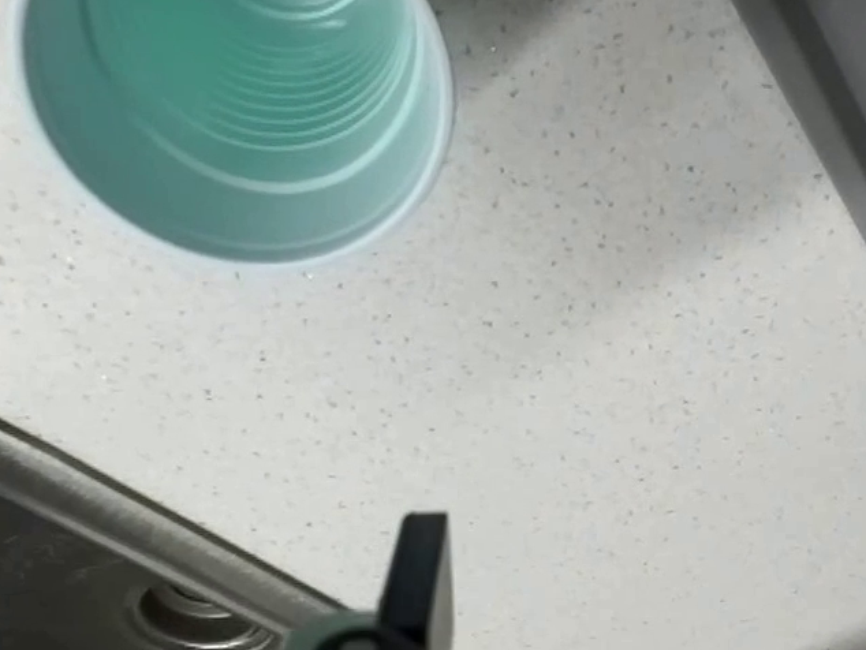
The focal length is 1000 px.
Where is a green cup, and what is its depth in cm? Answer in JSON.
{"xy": [234, 74], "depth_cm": 28.6}
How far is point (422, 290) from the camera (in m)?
0.401
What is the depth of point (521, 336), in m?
0.422
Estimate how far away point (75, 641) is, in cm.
76.3
